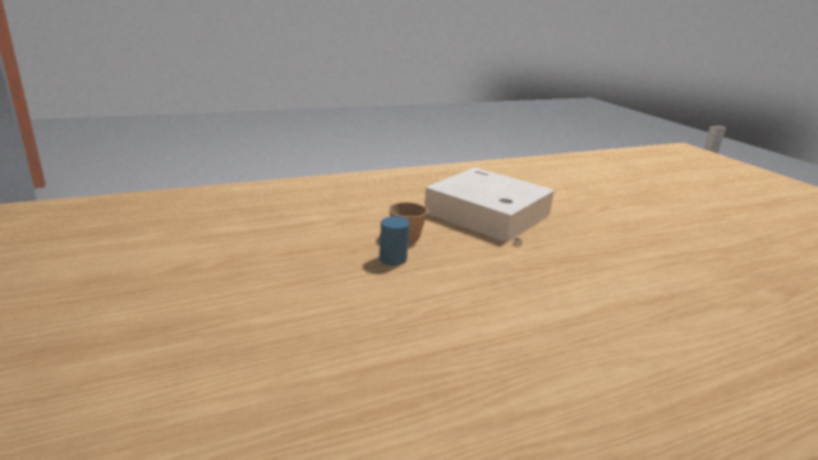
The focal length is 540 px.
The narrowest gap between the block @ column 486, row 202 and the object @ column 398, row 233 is 13.6 cm.
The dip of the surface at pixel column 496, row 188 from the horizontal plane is 0 degrees.
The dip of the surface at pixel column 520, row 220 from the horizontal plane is 90 degrees.
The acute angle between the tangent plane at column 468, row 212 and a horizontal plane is 90 degrees.
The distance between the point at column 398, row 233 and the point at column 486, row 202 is 18.2 cm.
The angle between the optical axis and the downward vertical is 65 degrees.
